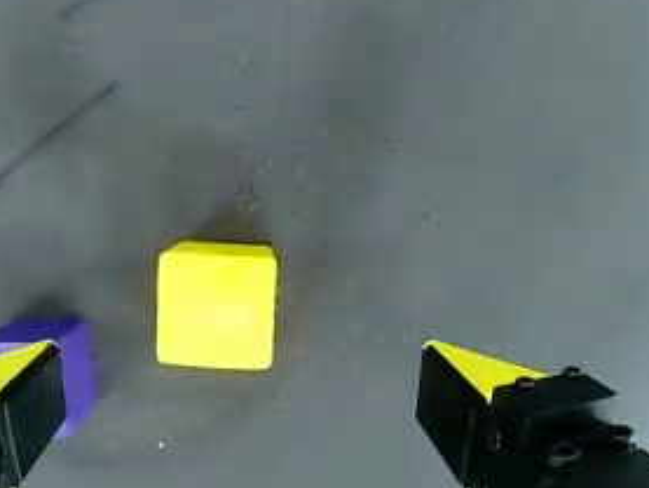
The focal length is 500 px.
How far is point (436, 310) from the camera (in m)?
0.155
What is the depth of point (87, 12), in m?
0.158
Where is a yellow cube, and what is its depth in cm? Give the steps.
Position in the image: (214, 287)
Edge pixels: (216, 245), (216, 367)
Size in the image = 367 - 245 = 122 px
Physical size ≈ 3.2 cm
Depth = focal length × physical size / size in the image = 500 × 3.2 / 122 = 13.1 cm
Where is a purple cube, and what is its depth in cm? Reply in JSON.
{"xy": [69, 331], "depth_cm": 13.6}
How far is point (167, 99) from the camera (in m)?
0.157
